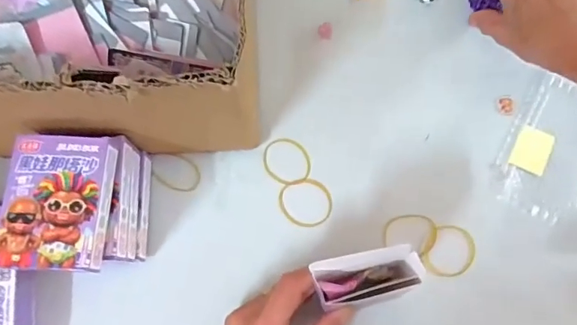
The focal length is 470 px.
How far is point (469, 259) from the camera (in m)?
0.396
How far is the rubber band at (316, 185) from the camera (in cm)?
41.2
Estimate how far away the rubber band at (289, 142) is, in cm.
41.9
